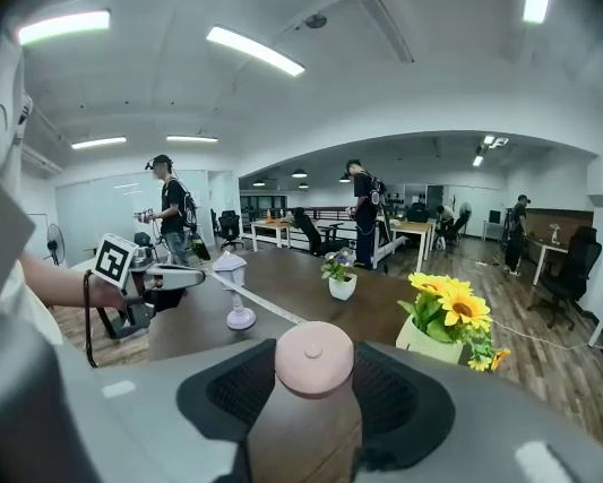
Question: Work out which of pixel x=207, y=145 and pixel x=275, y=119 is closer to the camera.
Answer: pixel x=275, y=119

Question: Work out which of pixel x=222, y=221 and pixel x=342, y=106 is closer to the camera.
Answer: pixel x=342, y=106

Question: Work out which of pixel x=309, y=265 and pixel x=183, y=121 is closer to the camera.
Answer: pixel x=309, y=265

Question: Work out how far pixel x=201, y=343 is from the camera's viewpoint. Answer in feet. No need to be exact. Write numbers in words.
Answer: one foot

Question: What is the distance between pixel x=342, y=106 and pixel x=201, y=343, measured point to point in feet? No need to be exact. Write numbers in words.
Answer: eleven feet

